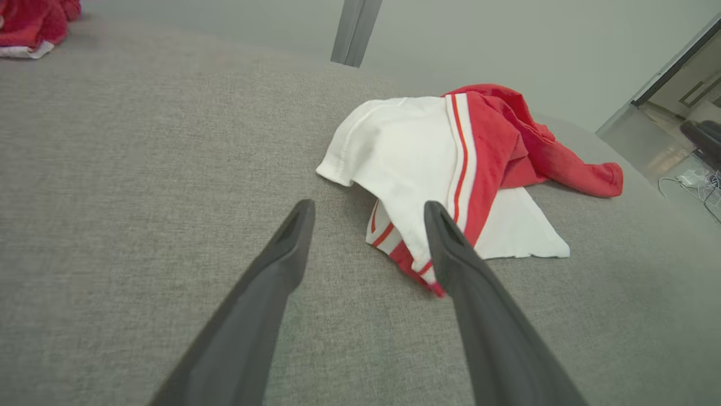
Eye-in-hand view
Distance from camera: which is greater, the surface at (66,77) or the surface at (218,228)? The surface at (66,77).
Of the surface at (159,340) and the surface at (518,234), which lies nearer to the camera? The surface at (159,340).
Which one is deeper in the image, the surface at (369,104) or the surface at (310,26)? The surface at (310,26).
